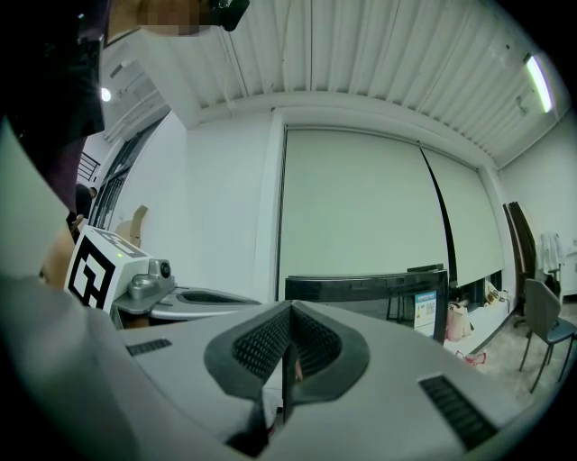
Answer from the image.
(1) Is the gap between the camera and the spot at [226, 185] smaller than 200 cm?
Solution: Yes.
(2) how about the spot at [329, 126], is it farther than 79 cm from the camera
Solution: Yes.
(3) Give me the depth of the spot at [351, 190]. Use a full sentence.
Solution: From where the picture was taken, the spot at [351, 190] is about 110.8 cm away.
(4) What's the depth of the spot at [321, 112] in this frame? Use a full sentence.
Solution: The spot at [321, 112] appears at a camera distance of 118.9 cm.
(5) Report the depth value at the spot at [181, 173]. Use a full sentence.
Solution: Measured from the camera, the spot at [181, 173] is 107.9 cm away.
